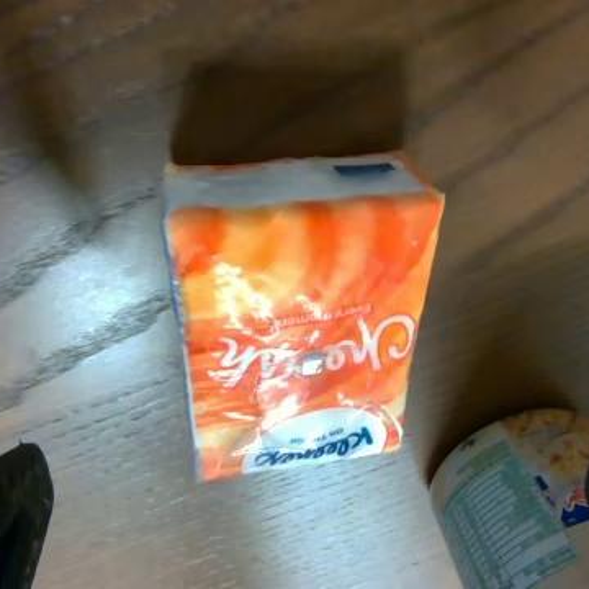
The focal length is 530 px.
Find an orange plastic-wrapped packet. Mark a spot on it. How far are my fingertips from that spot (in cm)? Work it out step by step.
Where the fingertips would meet: at (308, 487), depth ~ 9.5 cm
Orange plastic-wrapped packet: at (301, 236), depth ~ 9.3 cm
Ahead = object depth - fingertip depth = 9.3 - 9.5 = -0.2 cm
Right of the fingertips ~ -0.1 cm
Down from the fingertips ~ -4.5 cm
Total distance = sqrt(ahead**2 + right**2 + down**2) = sqrt((-0.2)**2 + (-0.1)**2 + (-4.5)**2) = 4.5 cm
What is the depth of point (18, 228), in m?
0.113
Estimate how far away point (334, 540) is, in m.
0.203
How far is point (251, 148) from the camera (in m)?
0.112
